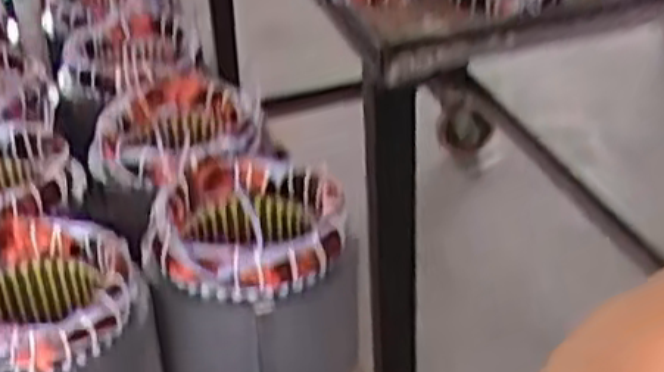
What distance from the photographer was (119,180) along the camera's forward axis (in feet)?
2.555

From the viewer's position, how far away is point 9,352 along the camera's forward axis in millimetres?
574

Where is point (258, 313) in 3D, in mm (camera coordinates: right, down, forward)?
(-49, 85, 653)

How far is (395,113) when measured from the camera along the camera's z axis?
1.180 m

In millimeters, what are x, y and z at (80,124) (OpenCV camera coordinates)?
(-238, -59, 927)

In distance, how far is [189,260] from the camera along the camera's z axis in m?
0.650

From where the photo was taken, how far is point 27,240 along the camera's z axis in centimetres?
67.4

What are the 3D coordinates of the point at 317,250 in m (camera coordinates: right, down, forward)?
(-0.011, 0.044, 0.670)

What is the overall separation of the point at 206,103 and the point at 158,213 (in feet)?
0.562

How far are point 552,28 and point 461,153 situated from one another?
1.191 meters

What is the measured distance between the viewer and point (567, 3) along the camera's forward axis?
120.0 cm

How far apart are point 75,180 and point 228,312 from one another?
208mm

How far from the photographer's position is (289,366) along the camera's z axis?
69.6 cm

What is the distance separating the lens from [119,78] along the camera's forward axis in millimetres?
901

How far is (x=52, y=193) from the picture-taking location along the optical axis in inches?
28.51
